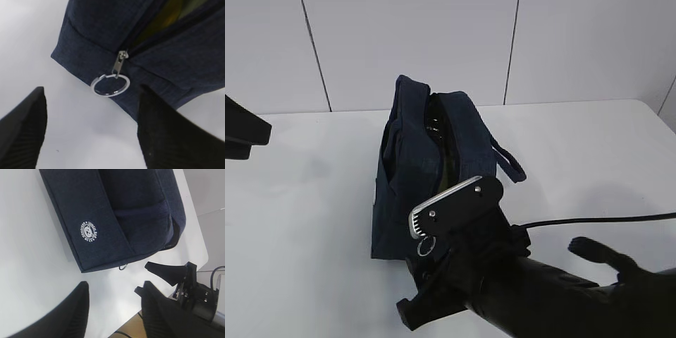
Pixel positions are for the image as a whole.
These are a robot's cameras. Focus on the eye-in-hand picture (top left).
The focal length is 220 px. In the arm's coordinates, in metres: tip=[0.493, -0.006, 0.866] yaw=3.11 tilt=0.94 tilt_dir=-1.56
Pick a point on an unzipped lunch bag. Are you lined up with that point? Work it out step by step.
Unzipped lunch bag: pixel (136, 22)
Spot straight below the gripper: (93, 136)
Offset right in the image ≈ 0.028 m
Offset up in the image ≈ 0.042 m
Image right, in the arm's axes = (cos(yaw), sin(yaw)) = (cos(3.11), sin(3.11)) = (-1.000, 0.032)
Image up, in the arm's axes = (-sin(yaw), cos(yaw)) = (-0.032, -1.000)
Move = offset right * image right + offset up * image up = 0.028 * (-1.000, 0.032) + 0.042 * (-0.032, -1.000) = (-0.029, -0.041) m
New position = tip + move = (0.493, -0.006) + (-0.029, -0.041) = (0.464, -0.047) m
Distance to move = sqrt((-0.029)^2 + (-0.041)^2) = 0.050 m
Lined up (within 0.02 m)? 0.050 >= 0.02, so no
